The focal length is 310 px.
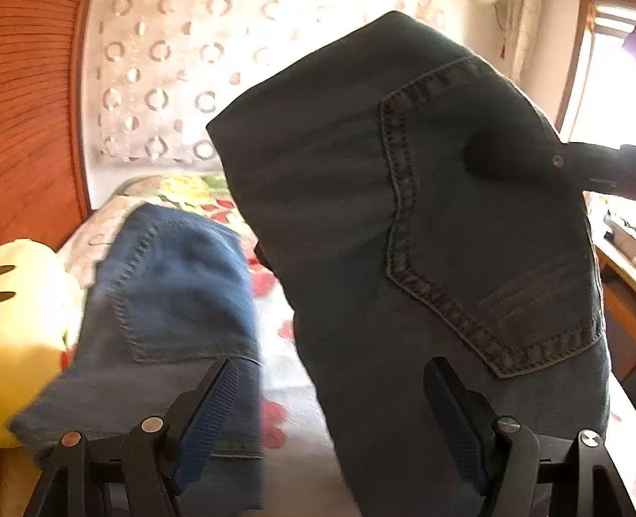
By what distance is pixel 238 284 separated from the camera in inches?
9.91

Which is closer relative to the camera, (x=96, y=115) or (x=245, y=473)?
(x=245, y=473)

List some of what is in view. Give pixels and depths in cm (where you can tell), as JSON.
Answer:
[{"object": "pants", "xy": [407, 260]}, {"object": "yellow plush toy", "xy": [2, 320]}, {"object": "bed", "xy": [298, 500], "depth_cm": 15.0}]

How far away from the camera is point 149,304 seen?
21.5 centimetres

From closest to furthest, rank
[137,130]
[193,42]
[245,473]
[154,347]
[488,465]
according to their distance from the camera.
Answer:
[488,465] → [245,473] → [154,347] → [193,42] → [137,130]

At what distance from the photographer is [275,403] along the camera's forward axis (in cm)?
20.7

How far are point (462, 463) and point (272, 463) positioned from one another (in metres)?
0.148

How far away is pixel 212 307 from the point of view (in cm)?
22.3

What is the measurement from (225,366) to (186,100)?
189.5 centimetres

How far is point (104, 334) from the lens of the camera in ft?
0.621

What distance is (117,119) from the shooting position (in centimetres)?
146.6

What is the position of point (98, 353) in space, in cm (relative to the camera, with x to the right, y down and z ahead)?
(-16.0, 6.3, 17.5)

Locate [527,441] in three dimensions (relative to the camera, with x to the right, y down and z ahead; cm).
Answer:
(5.3, 4.5, 5.5)

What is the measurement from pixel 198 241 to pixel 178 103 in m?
1.721

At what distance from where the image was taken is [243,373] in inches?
7.49

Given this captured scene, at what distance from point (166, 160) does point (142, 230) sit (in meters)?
1.753

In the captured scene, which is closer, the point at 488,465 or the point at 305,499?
the point at 488,465

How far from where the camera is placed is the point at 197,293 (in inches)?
8.99
